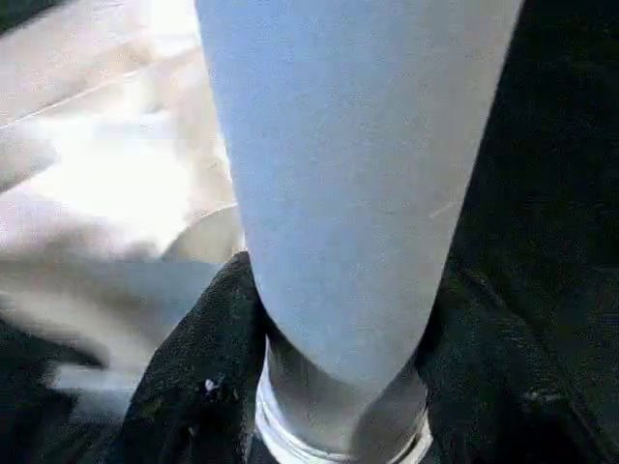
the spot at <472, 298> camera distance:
3.3 inches
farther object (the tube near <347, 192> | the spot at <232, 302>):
the spot at <232, 302>
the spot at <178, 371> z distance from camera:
2.7 inches
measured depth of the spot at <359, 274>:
2.7 inches
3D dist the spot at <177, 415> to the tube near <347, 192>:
1.8 inches
